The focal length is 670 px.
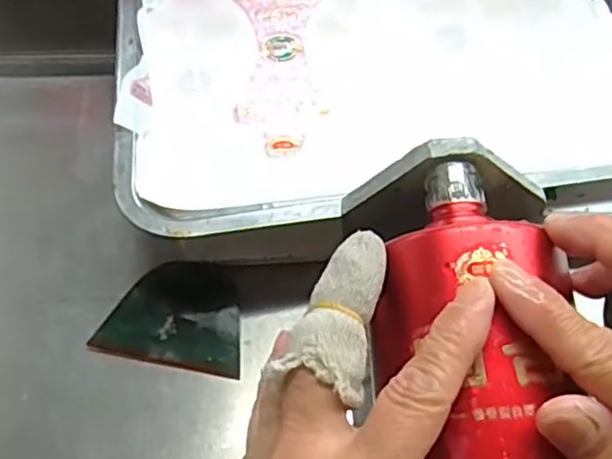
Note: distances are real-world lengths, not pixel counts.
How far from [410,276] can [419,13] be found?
0.874 feet

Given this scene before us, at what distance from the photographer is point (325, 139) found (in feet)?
1.309

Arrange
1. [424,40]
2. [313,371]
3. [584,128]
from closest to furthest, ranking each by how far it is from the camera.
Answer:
[313,371] < [584,128] < [424,40]

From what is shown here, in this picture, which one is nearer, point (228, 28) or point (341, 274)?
point (341, 274)

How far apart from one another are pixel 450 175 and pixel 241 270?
157 millimetres

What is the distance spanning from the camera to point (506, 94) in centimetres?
42.1

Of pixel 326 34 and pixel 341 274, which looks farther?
pixel 326 34

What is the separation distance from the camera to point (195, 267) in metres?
0.395

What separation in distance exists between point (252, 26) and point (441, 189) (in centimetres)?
22.3

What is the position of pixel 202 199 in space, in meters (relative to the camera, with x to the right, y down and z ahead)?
(-0.055, -0.017, 0.371)

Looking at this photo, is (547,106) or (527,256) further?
(547,106)

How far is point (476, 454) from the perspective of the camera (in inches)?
8.58

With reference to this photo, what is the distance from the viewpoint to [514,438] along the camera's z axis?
0.709 ft

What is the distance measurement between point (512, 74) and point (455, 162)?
0.570 ft

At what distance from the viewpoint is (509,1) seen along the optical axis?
18.28 inches

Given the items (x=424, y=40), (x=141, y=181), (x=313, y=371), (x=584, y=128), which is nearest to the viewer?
(x=313, y=371)

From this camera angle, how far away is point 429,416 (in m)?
0.205

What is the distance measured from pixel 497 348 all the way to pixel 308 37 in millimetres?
283

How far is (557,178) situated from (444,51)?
137mm

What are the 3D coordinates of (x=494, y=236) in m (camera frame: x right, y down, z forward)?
(0.069, 0.003, 0.241)

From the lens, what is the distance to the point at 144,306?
15.52 inches

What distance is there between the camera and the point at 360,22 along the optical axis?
0.453 m

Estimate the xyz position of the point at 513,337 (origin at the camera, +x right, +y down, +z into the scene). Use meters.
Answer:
(0.072, 0.037, 0.229)
